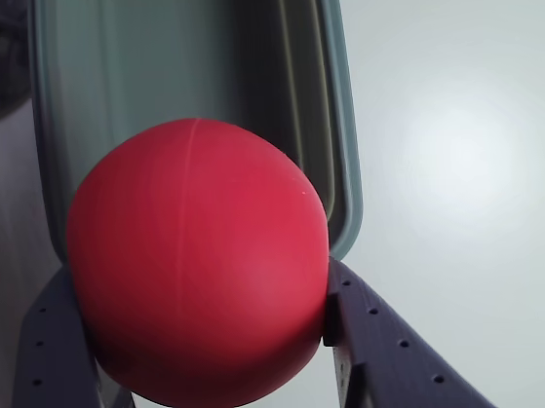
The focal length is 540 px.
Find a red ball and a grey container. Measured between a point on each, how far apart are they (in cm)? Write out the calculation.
Red ball: at (199, 235), depth ~ 9.8 cm
Grey container: at (153, 32), depth ~ 24.8 cm
Difference in the image plane ~ 9.1 cm
Depth difference = 24.8 - 9.8 = 15.0 cm
Total distance = sqrt(difference in the image plane**2 + depth difference**2) = sqrt(9.1**2 + 15.0**2) = 17.5 cm
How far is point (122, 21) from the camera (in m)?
0.24
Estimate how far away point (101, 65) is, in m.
0.24
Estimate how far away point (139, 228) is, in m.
0.10
